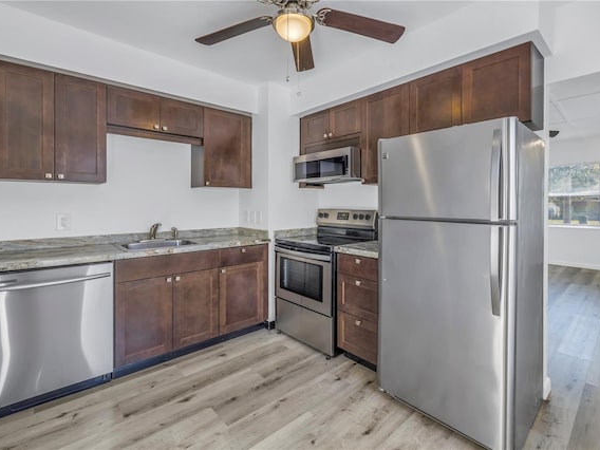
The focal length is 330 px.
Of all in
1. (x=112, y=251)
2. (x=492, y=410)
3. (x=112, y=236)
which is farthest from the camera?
(x=112, y=236)

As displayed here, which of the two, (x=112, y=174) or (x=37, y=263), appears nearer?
(x=37, y=263)

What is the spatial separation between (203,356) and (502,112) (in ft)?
9.44

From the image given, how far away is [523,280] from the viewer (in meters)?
1.64

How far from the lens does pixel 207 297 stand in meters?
2.92

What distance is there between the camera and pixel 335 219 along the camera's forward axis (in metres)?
3.53

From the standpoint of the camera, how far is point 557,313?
143 inches

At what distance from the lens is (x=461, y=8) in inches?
81.2

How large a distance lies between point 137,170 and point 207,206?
0.75 meters

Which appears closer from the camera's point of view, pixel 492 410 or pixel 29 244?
pixel 492 410

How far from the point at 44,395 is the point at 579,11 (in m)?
4.07

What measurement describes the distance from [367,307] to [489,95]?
1.67 meters

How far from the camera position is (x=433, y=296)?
1.83 m

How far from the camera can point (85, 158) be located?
8.34 ft

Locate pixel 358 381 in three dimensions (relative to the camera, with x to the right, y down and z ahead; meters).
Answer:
(0.43, 1.15, 2.38)

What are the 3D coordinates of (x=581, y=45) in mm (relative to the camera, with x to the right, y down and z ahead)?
(1660, -1054, 1856)

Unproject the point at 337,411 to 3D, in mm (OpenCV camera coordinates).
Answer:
(239, 1173, 2053)

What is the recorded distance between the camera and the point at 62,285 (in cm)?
221

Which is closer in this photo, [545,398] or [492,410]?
[492,410]

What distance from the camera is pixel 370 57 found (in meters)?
2.66

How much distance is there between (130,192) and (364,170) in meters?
2.12

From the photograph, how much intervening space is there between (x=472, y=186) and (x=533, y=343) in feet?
3.28

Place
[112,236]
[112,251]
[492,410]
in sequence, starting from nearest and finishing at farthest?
[492,410], [112,251], [112,236]
